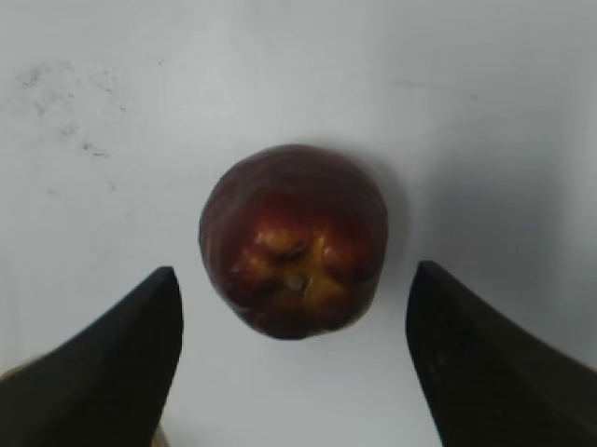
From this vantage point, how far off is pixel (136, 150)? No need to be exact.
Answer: 8 inches
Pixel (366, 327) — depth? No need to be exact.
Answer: 8 inches
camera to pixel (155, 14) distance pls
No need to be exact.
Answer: 7 inches
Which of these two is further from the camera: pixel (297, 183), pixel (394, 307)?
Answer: Pixel (394, 307)
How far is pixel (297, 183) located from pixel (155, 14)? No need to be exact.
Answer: 4 inches
